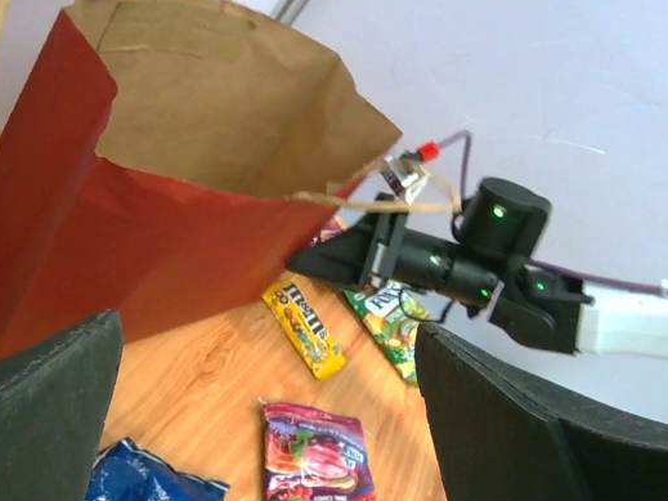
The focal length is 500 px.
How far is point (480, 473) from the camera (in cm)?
10.0
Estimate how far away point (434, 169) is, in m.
0.791
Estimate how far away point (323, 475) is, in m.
0.497
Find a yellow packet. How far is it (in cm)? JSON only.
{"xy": [304, 329], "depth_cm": 60.8}
